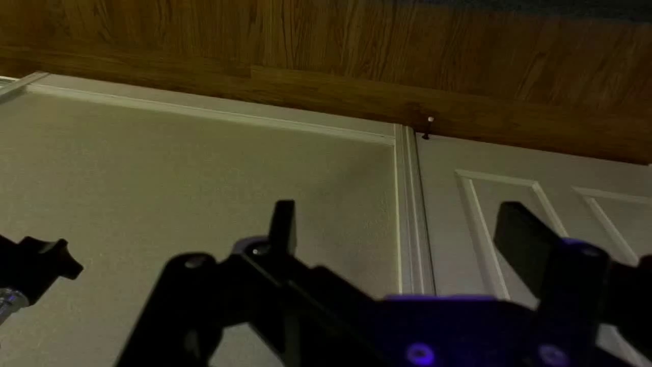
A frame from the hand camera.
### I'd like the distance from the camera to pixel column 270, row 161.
I'd estimate 107.0cm.

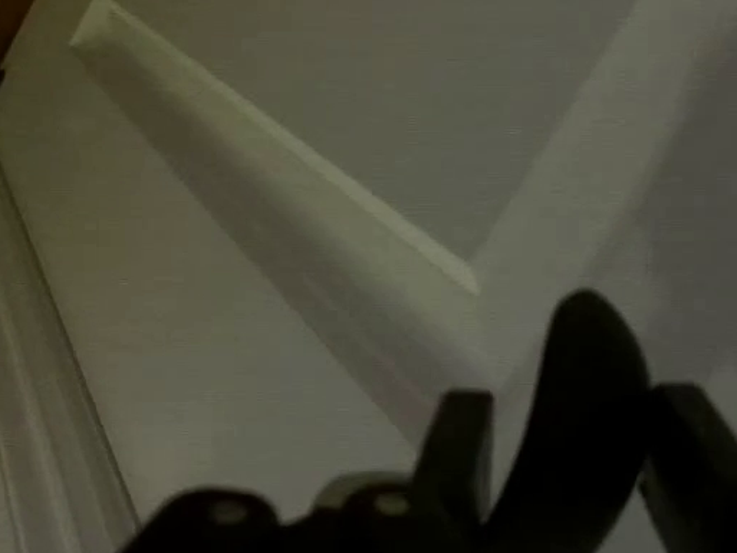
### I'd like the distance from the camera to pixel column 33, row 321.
I'd estimate 57.6cm.

